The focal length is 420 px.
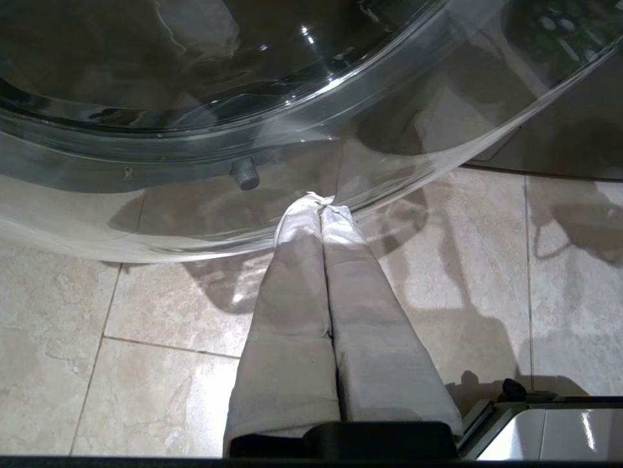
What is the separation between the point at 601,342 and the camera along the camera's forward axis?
0.700 metres

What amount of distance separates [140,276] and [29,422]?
10.34 inches

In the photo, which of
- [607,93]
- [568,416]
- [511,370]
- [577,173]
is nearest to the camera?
[568,416]

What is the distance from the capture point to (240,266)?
69.2 centimetres

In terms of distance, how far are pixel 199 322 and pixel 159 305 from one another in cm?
7.0

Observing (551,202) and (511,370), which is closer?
(511,370)

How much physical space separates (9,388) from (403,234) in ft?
2.192

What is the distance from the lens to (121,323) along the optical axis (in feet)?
2.107

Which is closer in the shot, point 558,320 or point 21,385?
point 21,385

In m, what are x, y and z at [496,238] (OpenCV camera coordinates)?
(0.314, 0.009, 0.745)

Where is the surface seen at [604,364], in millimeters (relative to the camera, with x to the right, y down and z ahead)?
(458, 205, 689)

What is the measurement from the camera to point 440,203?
0.759 m

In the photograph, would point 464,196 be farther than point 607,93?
Yes

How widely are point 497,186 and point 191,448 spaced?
0.669 meters

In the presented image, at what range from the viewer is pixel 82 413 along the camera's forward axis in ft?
1.953

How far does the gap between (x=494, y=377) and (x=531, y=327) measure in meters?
0.105

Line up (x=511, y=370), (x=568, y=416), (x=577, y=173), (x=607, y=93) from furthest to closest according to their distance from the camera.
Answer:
(x=577, y=173)
(x=511, y=370)
(x=607, y=93)
(x=568, y=416)

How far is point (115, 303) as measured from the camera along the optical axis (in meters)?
0.651

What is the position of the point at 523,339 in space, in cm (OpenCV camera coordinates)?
(33.5, 16.8, 69.2)

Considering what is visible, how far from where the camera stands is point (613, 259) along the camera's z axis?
0.750 metres

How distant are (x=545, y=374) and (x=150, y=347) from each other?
61.5 cm

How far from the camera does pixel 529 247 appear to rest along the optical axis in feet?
2.447

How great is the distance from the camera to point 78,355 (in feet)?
2.038
